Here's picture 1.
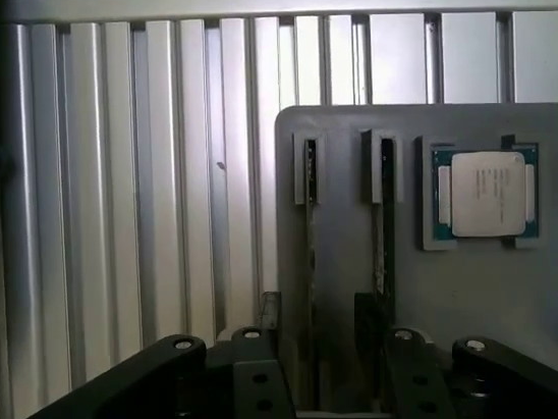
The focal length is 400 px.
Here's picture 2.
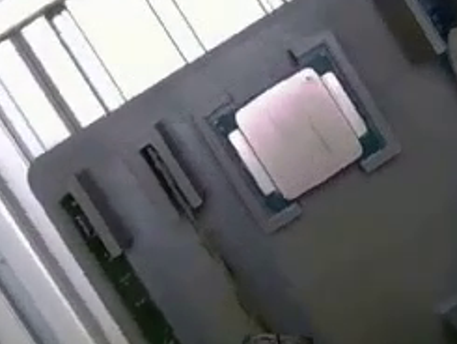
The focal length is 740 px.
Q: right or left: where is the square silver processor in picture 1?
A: right
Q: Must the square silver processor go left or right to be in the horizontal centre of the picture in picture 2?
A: left
